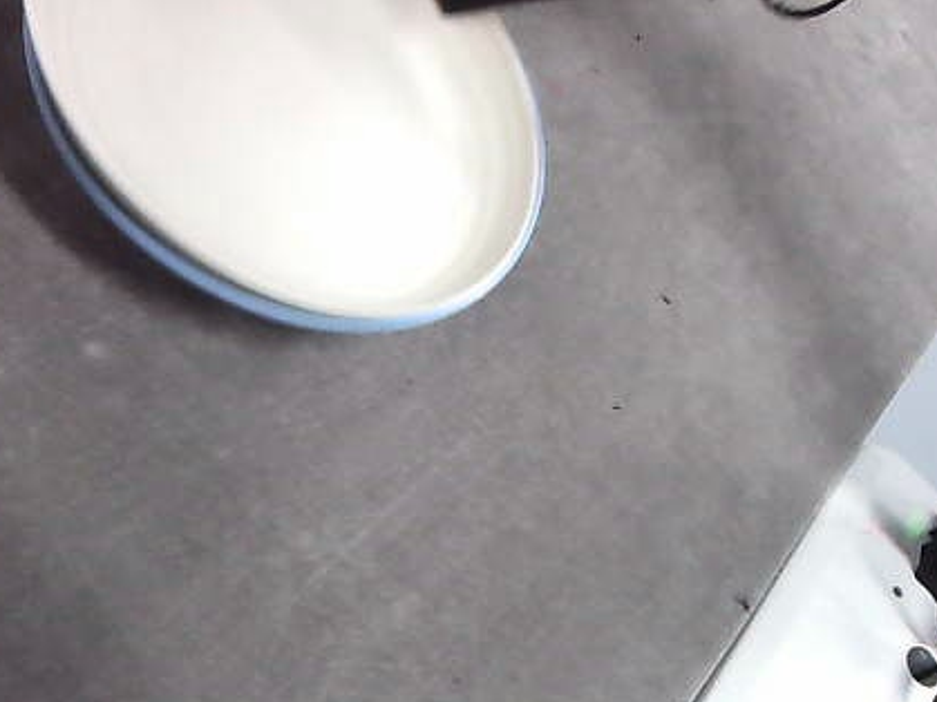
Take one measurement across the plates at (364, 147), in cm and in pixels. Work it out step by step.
True size ≈ 20.5 cm
Edge pixels: (57, 147), (544, 147)
Size in the image = 544 - 57 = 487 px
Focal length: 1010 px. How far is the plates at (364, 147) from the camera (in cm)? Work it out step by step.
Distance from the camera = focal length * true size / size in the image = 1010 * 20.5 / 487 = 42.5 cm
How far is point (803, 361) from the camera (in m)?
0.55
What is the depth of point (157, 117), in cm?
39.9
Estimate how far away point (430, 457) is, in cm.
41.8
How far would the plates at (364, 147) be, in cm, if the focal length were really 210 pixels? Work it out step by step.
Distance from the camera = focal length * true size / size in the image = 210 * 20.5 / 487 = 8.8 cm
